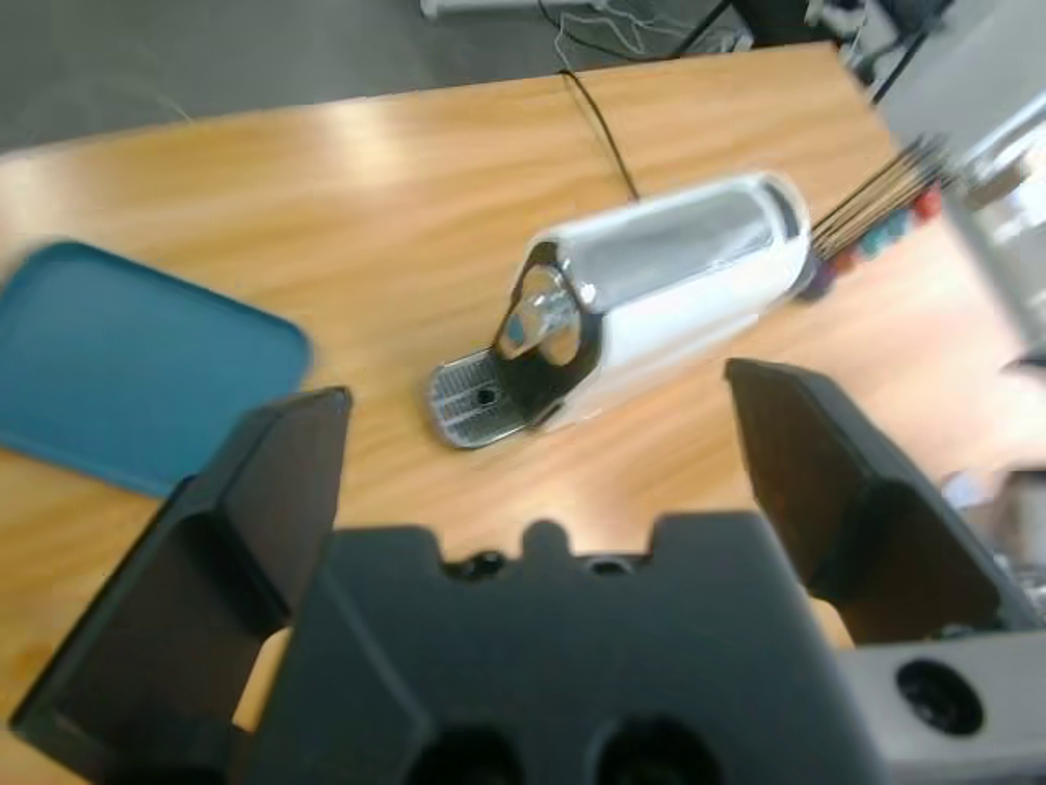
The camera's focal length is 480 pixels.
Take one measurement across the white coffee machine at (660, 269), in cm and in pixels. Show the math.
Real size ≈ 33.2 cm
Edge pixels: (430, 408), (795, 189)
Size in the image = √((795 − 430)² + (408 − 189)²) = 426 px
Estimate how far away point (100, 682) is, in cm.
5.6
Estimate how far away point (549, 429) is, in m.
0.463
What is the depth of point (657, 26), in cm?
193.8
